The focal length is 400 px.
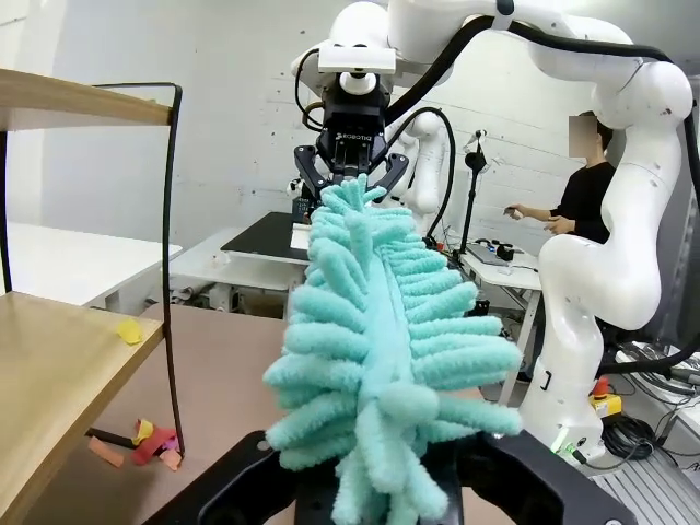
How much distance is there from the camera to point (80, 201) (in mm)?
1607

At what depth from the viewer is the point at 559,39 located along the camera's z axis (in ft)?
1.366

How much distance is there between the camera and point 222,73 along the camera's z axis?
9.277ft

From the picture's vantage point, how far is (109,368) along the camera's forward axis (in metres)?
0.236

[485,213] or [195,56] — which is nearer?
[195,56]

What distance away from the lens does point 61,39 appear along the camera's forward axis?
1.154m

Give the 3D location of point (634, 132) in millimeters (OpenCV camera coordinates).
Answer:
(470, -224, 510)

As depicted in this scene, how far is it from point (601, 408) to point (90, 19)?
2.338 m

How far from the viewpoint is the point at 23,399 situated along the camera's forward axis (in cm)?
17.6

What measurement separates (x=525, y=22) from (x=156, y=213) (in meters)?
2.624

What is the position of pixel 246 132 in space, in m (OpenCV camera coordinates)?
(-0.837, -1.090, 2.993)

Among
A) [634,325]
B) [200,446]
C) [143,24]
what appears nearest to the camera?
[200,446]

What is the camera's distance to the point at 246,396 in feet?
1.617

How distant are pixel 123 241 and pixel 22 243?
36.2 cm

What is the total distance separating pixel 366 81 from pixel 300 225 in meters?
1.426

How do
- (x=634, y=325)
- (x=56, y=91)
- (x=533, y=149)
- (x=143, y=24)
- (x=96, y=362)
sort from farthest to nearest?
(x=533, y=149), (x=143, y=24), (x=634, y=325), (x=96, y=362), (x=56, y=91)

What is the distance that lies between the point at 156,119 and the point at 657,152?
26.76 inches

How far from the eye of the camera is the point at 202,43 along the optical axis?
8.910ft

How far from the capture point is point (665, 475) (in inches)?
21.06

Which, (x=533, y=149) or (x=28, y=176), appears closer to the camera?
(x=28, y=176)

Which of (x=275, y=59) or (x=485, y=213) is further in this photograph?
(x=485, y=213)

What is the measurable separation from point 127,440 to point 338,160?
388mm

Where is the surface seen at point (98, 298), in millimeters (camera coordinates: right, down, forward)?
(-536, 63, 727)
